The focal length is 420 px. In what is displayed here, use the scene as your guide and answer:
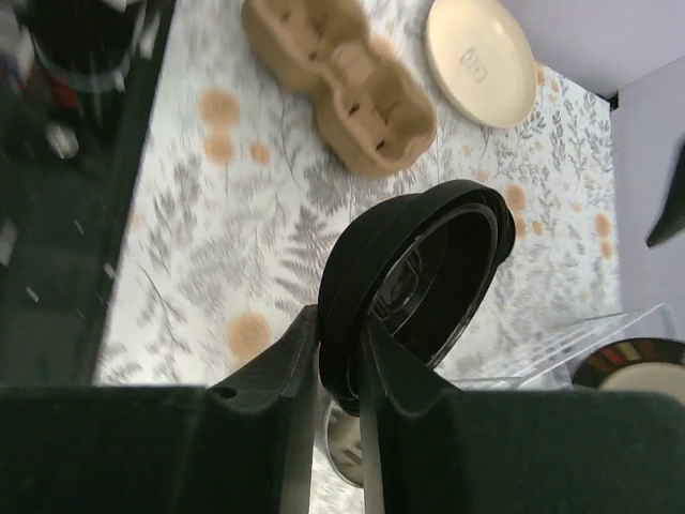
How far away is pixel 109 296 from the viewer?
0.34m

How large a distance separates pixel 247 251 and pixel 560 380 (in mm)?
447

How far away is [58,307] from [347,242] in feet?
0.95

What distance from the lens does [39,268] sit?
1.036 feet

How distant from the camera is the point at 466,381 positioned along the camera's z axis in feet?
1.59

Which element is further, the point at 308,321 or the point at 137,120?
the point at 137,120

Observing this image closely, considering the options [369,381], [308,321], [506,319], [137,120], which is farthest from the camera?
[506,319]

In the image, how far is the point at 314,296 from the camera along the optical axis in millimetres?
417

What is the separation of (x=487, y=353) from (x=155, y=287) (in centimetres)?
38.3

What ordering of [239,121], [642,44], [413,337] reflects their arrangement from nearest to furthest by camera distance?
[413,337]
[239,121]
[642,44]

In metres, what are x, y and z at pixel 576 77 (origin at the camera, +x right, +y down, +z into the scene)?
(0.413, -0.326, 0.736)

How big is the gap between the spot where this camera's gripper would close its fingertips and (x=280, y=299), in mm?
259

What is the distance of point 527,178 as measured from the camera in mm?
600

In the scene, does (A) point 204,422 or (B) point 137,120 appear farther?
(B) point 137,120

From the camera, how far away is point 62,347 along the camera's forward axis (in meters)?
0.32

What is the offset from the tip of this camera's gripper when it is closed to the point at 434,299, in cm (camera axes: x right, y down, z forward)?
(4.0, -0.3, 3.0)

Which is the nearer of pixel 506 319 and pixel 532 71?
pixel 506 319

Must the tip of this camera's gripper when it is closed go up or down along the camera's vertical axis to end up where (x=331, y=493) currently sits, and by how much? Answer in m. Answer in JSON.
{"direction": "down", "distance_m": 0.200}

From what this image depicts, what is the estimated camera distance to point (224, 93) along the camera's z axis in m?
0.40

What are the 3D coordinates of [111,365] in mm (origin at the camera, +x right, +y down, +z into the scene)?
(-182, 82, 328)

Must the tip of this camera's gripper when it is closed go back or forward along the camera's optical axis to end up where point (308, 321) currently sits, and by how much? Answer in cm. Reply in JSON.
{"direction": "back", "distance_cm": 2.4}

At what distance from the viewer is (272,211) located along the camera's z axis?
0.41 meters

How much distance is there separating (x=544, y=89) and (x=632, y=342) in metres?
0.40

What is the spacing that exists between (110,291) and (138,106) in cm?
16.3

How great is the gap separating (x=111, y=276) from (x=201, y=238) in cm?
7.9

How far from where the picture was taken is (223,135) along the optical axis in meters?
0.40

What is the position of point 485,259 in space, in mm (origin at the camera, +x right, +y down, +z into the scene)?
(54, -1, 159)
